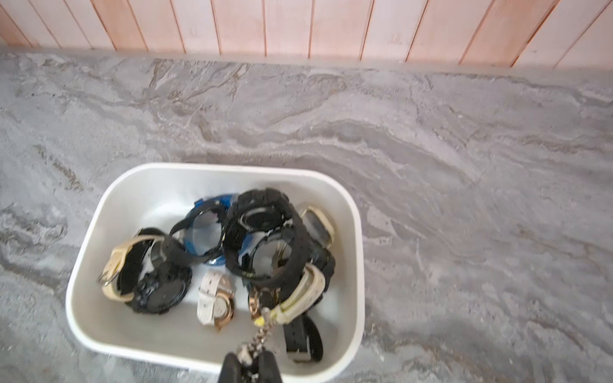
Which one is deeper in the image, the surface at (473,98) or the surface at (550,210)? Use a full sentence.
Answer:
When the surface at (550,210) and the surface at (473,98) are compared by camera distance, the farther is the surface at (473,98).
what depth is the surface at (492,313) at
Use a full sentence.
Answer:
Seen from the camera, the surface at (492,313) lies at a depth of 0.30 m.
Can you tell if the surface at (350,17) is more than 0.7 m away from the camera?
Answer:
no
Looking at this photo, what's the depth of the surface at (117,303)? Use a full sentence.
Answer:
The z-distance from the camera to the surface at (117,303) is 0.24 m.
